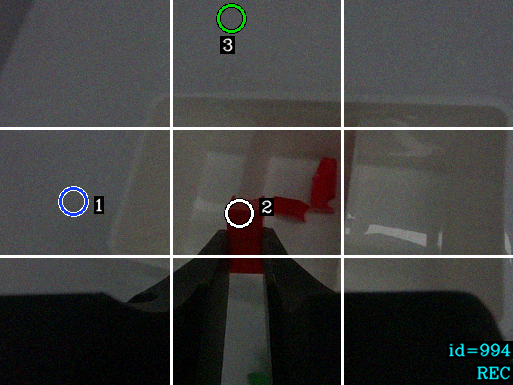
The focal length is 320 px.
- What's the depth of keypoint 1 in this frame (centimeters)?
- 38.9cm from the camera.
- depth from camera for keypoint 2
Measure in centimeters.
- Keypoint 2 sits about 13.6cm away.
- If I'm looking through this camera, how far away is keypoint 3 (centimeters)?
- The depth is 39.5cm.
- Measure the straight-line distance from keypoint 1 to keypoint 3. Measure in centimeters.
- Best guess: 30.1cm.
